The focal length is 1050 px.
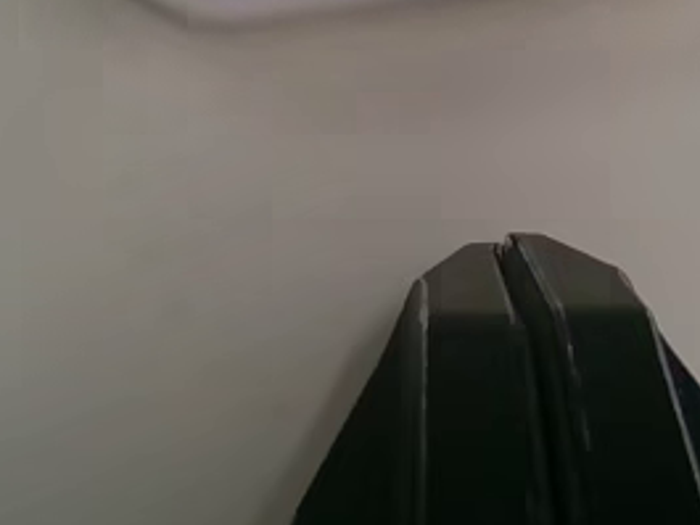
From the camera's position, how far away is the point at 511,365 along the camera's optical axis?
0.227 ft

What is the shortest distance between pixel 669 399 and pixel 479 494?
0.58 inches

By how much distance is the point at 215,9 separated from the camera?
102 millimetres

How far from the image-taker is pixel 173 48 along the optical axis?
0.10 meters

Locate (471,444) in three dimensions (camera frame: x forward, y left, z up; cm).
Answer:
(6.4, -0.7, -1.1)

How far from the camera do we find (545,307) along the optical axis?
72 millimetres

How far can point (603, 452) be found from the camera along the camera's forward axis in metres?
0.06

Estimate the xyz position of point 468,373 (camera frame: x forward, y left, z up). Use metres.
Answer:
(0.069, -0.008, -0.007)

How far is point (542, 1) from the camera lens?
0.350 feet

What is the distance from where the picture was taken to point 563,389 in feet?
0.22

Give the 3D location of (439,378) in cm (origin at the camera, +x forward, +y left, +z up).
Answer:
(6.9, -0.6, -0.8)

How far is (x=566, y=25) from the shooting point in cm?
10.6

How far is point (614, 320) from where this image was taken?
7.0cm
